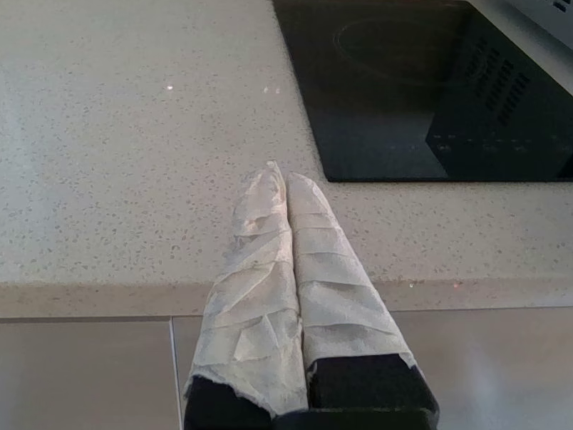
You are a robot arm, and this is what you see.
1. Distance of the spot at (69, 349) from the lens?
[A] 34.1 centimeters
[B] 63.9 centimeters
A
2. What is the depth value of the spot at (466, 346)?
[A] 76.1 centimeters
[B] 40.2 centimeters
B
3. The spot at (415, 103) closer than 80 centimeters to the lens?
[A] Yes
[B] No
A
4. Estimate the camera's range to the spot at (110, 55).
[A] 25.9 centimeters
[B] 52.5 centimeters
B
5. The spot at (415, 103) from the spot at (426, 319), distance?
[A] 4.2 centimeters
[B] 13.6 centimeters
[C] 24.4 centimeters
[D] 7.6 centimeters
C
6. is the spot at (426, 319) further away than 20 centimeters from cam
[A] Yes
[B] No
A
